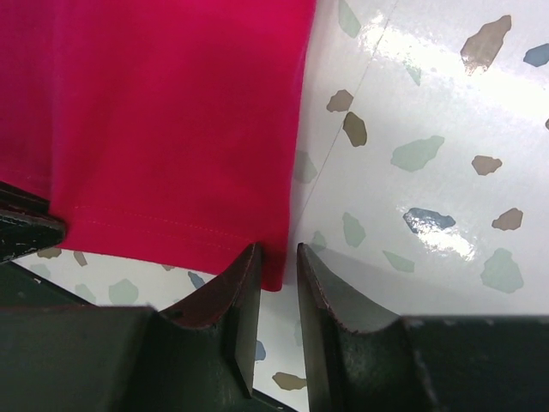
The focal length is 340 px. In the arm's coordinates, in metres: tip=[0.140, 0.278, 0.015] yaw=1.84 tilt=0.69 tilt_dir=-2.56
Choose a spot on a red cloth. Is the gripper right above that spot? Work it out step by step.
Red cloth: pixel (149, 118)
Where the gripper would land: (279, 250)
Error right in the picture ≈ -0.054 m
Error up in the picture ≈ 0.057 m
Picture right, in the arm's axes = (cos(yaw), sin(yaw)) = (cos(1.84), sin(1.84)) = (-0.266, 0.964)
Picture up, in the arm's axes = (-sin(yaw), cos(yaw)) = (-0.964, -0.266)
Move = error right × picture right + error up × picture up = -0.054 × (-0.266, 0.964) + 0.057 × (-0.964, -0.266) = (-0.041, -0.067) m
New position = tip + move = (0.140, 0.278) + (-0.041, -0.067) = (0.099, 0.211) m
Length of the move = √((-0.041)² + (-0.067)²) = 0.079 m
Lined up (within 0.02 m)? 0.079 ≥ 0.02, so no
